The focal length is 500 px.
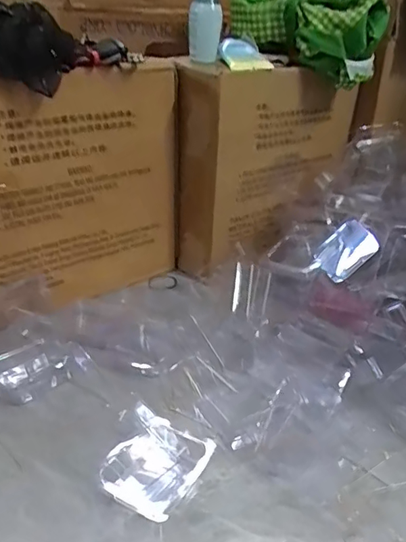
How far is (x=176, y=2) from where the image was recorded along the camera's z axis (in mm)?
868

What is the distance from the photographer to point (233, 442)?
1.498ft

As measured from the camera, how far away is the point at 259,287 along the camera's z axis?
1.875 ft

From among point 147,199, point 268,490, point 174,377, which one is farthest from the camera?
point 147,199

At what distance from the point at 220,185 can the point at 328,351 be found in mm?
261

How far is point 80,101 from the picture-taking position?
581 millimetres

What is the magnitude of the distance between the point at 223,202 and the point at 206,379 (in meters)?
0.265

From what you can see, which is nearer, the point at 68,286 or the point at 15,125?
the point at 15,125

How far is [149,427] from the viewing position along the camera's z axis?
447 mm

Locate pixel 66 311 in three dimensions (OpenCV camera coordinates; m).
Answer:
(-0.158, 0.049, 0.588)

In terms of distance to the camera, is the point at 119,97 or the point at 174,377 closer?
the point at 174,377

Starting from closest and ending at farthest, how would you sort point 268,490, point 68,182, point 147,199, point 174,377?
point 268,490 → point 174,377 → point 68,182 → point 147,199

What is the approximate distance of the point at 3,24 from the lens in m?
0.488

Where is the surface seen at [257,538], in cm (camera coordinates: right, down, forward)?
(4.2, 20.9, 36.9)

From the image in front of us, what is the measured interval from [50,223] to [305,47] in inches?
15.23

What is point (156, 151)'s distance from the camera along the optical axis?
65.5 centimetres

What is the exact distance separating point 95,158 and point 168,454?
14.43 inches

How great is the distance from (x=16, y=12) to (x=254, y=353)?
1.341ft

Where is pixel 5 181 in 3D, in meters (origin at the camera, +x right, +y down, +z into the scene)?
(-0.215, -0.094, 0.573)

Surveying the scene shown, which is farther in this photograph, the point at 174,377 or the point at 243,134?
the point at 243,134

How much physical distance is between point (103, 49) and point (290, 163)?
1.006ft

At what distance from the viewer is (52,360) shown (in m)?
0.528

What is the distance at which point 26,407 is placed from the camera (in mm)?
493
